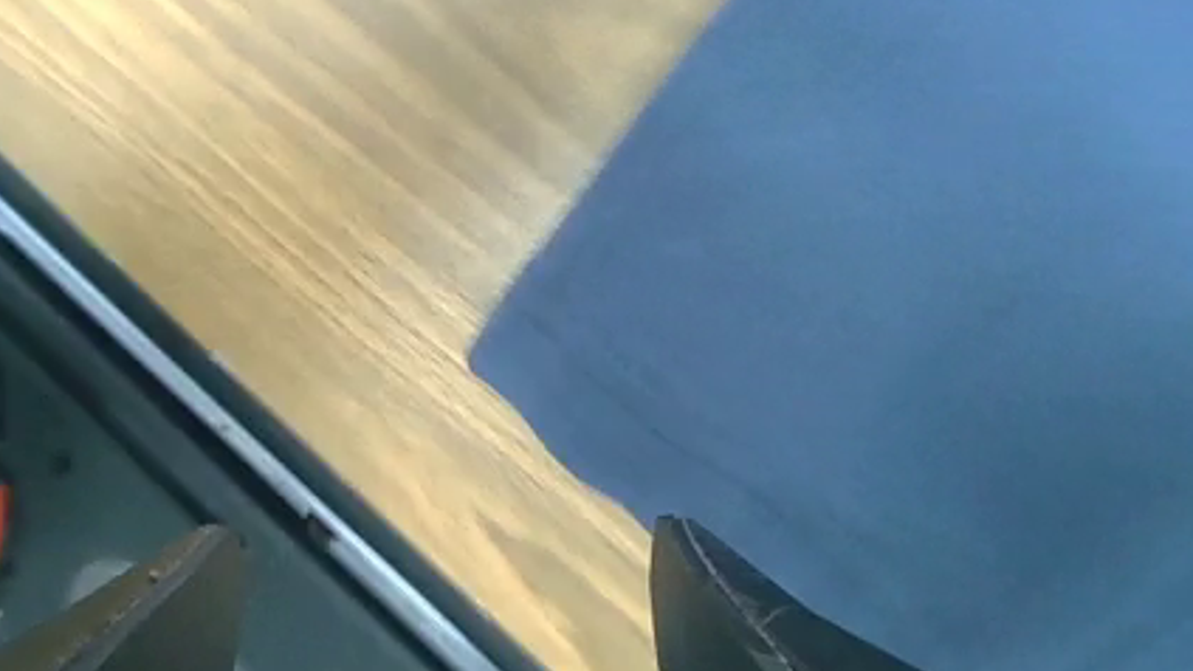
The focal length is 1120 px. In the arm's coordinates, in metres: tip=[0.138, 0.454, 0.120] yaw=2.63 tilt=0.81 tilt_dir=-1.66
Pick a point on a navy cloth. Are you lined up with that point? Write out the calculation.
Navy cloth: at (963, 294)
Going straight down, the gripper lands at: (628, 434)
Gap right in the image ~ 0.063 m
Gap up in the image ~ 0.029 m
Image right, in the arm's axes = (cos(yaw), sin(yaw)) = (cos(2.63), sin(2.63)) = (-0.872, 0.490)
Image up, in the arm's axes = (-sin(yaw), cos(yaw)) = (-0.490, -0.872)
Move = gap right * image right + gap up * image up = 0.063 * (-0.872, 0.490) + 0.029 * (-0.490, -0.872) = (-0.069, 0.006) m
Target = tip + move = (0.138, 0.454) + (-0.069, 0.006) = (0.069, 0.460) m
Distance to move = sqrt((-0.069)**2 + 0.006**2) = 0.069 m
Lined up (within 0.02 m)? 0.069 >= 0.02, so no
